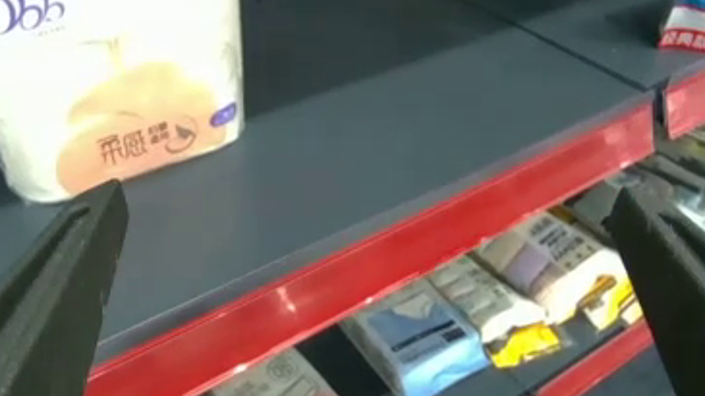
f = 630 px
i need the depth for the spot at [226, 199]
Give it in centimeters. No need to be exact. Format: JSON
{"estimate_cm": 40}
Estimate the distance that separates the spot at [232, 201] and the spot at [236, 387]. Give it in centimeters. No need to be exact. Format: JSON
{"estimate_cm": 41}
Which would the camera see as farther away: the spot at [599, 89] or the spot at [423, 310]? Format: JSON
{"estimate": "spot at [423, 310]"}
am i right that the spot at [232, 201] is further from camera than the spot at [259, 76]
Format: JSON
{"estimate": false}
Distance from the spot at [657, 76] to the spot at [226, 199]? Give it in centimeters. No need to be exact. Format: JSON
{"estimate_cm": 36}
